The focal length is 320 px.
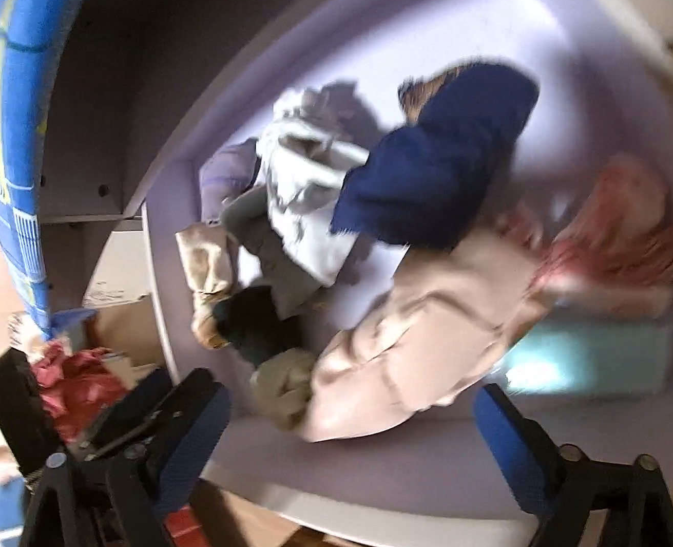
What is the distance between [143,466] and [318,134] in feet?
0.842

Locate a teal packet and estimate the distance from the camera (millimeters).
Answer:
(594, 356), 160 millimeters

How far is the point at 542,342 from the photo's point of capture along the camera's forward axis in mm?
187

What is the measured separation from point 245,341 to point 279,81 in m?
0.310

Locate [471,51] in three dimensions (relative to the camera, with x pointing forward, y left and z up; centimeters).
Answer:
(21.2, -11.1, 19.5)

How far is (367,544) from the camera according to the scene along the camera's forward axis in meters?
0.114

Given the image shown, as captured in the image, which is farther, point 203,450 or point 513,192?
point 513,192

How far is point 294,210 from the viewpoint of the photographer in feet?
0.830

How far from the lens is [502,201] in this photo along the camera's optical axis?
0.695 ft

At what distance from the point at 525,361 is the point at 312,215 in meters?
0.194

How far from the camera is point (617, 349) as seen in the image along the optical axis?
0.490ft

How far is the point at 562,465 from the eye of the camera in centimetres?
5.6

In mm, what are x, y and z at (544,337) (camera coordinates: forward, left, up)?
(186, -143, -42)

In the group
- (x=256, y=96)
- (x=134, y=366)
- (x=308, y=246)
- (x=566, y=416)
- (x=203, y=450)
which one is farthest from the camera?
(x=134, y=366)

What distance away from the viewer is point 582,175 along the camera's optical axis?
17.0cm

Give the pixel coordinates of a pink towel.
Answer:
(619, 248)

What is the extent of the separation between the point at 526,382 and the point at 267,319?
239 millimetres

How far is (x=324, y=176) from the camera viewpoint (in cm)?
24.5

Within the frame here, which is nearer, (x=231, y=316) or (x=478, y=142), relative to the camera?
(x=478, y=142)
